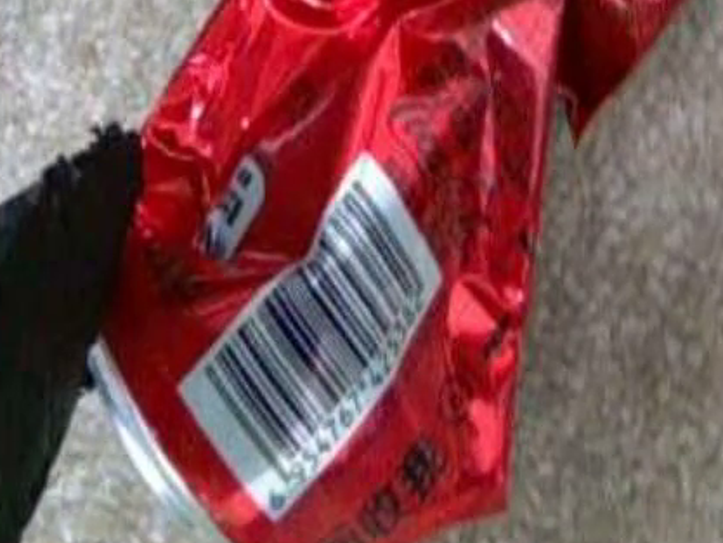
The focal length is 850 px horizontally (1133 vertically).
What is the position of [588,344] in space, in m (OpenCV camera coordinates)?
(0.039, 0.009, 0.142)

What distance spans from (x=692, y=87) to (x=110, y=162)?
0.10 m

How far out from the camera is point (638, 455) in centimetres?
13.7

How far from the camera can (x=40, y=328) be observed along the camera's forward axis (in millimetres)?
100

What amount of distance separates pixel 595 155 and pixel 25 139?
12.3 centimetres

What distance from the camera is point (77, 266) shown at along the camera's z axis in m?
0.11

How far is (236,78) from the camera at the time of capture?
120 millimetres

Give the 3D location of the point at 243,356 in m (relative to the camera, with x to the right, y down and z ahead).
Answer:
(-0.015, 0.008, 0.112)

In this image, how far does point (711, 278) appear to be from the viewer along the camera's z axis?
0.14 m

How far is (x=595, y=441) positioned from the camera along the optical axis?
14.0cm

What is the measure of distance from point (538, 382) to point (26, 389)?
0.08m

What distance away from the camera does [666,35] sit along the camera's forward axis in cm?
14.4

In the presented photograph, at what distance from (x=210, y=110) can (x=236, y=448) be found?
36 millimetres

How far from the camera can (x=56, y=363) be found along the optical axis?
104 millimetres
